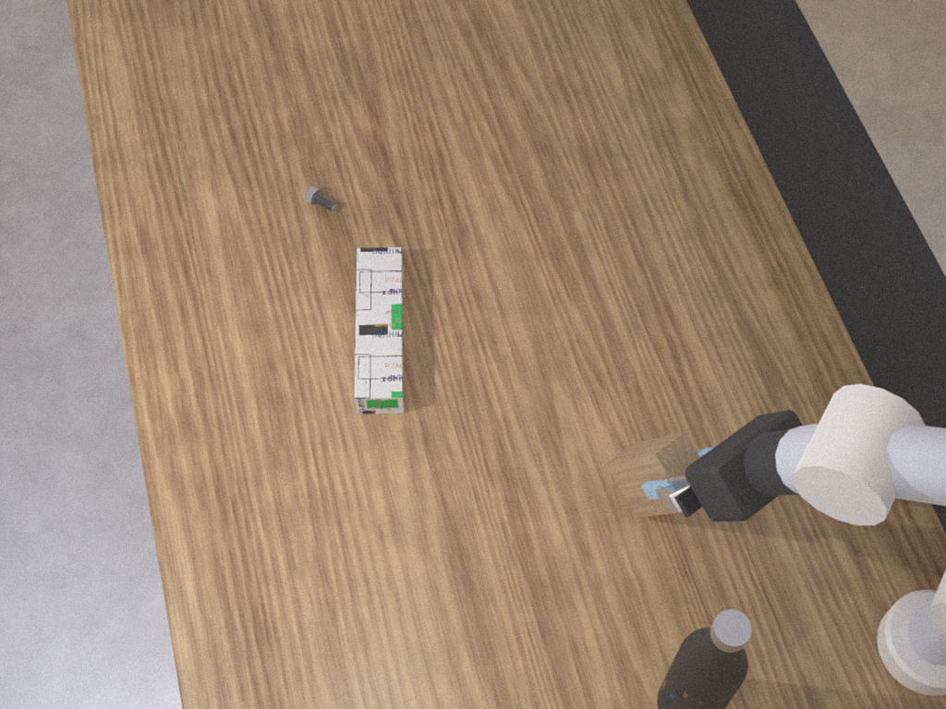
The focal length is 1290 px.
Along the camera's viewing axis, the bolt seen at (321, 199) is 4.9ft out.
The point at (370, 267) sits 4.7ft from the camera.
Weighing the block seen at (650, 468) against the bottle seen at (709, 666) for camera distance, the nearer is the bottle.
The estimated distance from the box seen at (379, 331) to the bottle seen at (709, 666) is 1.7ft.
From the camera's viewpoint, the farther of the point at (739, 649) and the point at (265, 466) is the point at (265, 466).
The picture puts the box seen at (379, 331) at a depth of 4.5ft.
